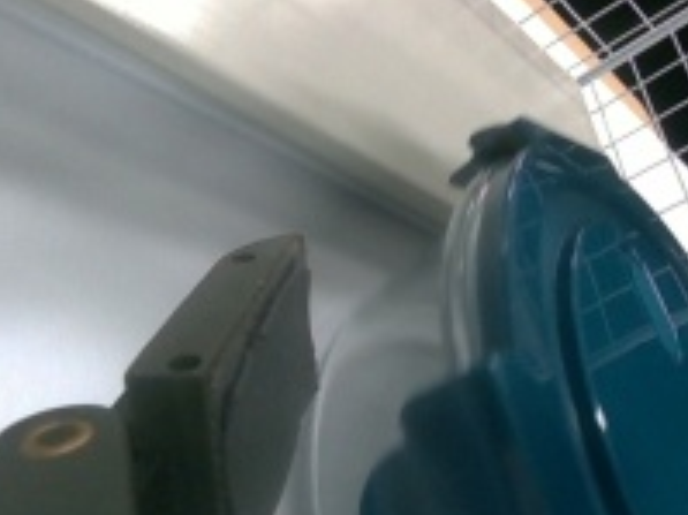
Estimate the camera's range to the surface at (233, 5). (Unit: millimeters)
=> 193 mm
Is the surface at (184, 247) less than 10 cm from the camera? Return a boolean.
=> false
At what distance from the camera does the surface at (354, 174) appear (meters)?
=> 0.21 m
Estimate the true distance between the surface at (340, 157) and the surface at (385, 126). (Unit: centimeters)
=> 3 cm
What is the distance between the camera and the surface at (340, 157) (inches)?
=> 8 in
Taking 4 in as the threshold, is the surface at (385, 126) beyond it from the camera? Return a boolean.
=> true
